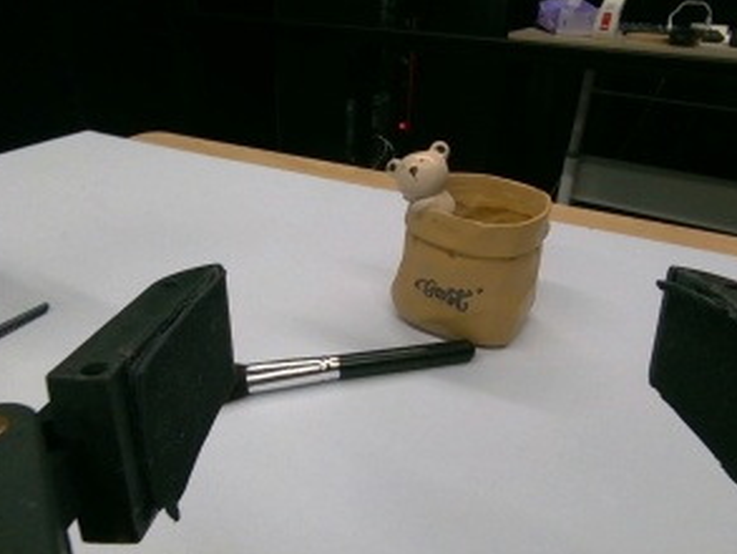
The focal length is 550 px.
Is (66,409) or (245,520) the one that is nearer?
(66,409)

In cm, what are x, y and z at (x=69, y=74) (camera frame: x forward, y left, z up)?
(135.7, 72.8, 49.4)

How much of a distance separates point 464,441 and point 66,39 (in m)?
1.47

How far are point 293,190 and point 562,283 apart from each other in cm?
26.8

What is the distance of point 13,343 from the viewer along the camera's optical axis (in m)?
0.31

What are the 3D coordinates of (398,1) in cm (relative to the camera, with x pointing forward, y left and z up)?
(196.7, -11.0, 99.8)

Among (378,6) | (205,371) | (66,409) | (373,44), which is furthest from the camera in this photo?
(378,6)

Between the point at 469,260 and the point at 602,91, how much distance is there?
1513 mm

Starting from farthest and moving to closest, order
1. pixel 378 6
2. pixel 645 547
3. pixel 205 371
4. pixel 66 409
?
pixel 378 6
pixel 645 547
pixel 205 371
pixel 66 409

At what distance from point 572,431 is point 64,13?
58.85 inches

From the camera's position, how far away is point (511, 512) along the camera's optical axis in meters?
0.21

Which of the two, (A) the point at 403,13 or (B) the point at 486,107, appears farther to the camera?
(A) the point at 403,13

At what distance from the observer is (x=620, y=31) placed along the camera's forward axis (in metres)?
1.26

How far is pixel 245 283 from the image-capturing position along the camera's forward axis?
0.37 metres

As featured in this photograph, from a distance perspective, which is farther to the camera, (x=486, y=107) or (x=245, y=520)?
(x=486, y=107)

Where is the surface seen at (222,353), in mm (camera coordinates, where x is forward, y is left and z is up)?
(94, 25, -13)

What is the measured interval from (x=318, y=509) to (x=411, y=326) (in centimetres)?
13.2

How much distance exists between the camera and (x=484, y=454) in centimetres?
24.0

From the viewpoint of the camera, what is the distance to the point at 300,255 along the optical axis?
0.41 metres

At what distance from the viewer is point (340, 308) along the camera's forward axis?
0.34 metres

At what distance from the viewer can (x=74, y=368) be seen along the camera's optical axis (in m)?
0.07

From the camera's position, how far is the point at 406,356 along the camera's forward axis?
284mm

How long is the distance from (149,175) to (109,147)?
115mm
